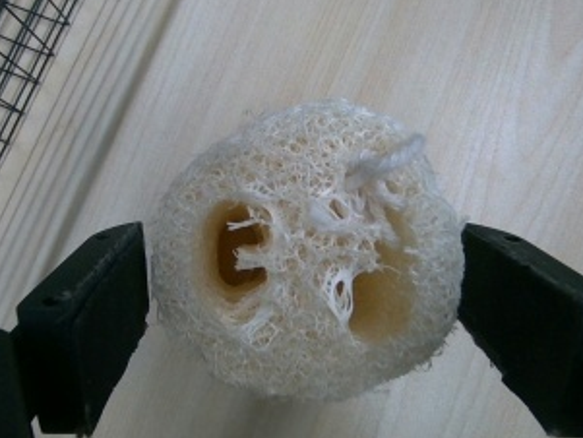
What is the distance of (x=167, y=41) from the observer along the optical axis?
0.541ft

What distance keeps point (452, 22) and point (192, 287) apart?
15.4 centimetres

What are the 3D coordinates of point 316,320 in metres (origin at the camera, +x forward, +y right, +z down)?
(0.083, 0.005, 0.020)

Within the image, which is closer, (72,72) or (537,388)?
(537,388)

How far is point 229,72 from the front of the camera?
16.6 cm

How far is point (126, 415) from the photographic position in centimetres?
15.1

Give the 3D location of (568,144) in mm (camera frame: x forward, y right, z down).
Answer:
(170, 107, -29)

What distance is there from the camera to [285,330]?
0.273 feet

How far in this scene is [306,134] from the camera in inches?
3.15

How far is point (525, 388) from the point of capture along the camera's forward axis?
0.257 feet

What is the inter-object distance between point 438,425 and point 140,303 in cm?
12.3

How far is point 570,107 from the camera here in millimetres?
172

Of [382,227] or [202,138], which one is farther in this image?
[202,138]

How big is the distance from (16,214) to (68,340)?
0.12 meters

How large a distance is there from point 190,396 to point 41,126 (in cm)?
11.9

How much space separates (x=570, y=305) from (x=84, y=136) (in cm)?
16.1

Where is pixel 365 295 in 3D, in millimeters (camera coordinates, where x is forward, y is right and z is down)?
(87, 15, 16)

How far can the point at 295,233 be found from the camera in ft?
0.27

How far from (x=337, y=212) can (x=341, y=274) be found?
13 mm

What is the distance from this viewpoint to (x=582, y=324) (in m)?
0.07
